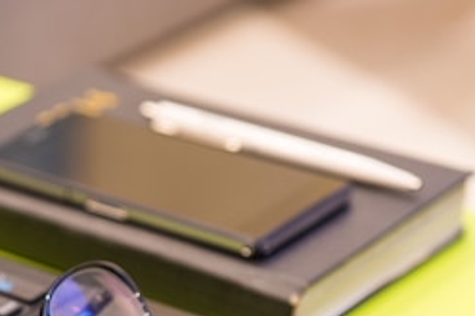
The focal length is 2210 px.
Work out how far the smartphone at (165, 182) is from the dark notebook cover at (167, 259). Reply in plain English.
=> The Euclidean distance from the smartphone at (165, 182) to the dark notebook cover at (167, 259) measures 5 centimeters.
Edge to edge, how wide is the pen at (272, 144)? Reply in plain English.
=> The true width of the pen at (272, 144) is 1 centimeter.
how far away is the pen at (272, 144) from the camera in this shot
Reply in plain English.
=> Seen from the camera, the pen at (272, 144) lies at a depth of 85 centimeters.
